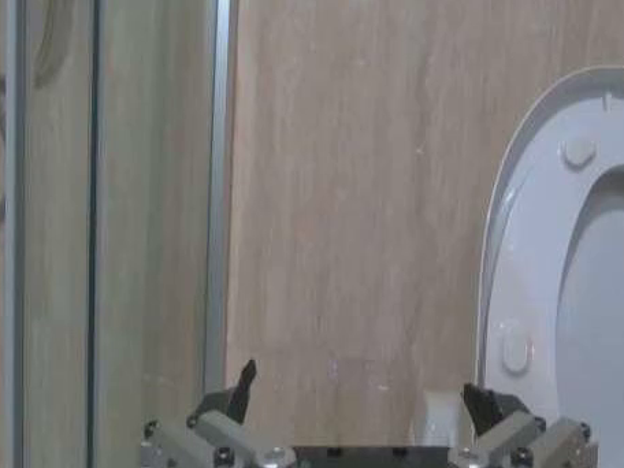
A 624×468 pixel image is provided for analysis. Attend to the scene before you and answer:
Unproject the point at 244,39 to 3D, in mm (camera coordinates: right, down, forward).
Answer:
(-127, -274, 856)

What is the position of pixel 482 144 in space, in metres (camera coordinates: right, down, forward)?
(0.316, -0.124, 0.811)

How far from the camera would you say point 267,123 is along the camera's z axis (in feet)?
2.77

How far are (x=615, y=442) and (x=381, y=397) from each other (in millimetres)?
380

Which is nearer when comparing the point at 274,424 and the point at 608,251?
the point at 608,251

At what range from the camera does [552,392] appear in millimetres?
475

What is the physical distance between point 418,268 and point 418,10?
1.192 ft

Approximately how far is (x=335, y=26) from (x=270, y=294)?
396mm

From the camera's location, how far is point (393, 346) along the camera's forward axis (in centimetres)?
80.9

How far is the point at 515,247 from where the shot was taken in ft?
1.73

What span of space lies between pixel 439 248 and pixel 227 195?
401 mm

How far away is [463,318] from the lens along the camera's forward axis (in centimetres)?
80.1

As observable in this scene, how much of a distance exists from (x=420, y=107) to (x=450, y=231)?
18.3cm

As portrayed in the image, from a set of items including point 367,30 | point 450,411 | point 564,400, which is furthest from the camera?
point 367,30

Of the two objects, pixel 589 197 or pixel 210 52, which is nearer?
pixel 589 197

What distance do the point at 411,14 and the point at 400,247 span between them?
1.076 ft

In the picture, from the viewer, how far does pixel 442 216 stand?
0.81m

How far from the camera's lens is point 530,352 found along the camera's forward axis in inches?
19.11

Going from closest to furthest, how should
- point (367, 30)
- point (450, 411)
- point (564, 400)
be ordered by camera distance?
point (564, 400) < point (450, 411) < point (367, 30)

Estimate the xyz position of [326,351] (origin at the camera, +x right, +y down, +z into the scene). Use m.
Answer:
(0.026, 0.163, 0.817)

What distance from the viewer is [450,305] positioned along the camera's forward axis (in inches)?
31.65

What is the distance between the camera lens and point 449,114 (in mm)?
818
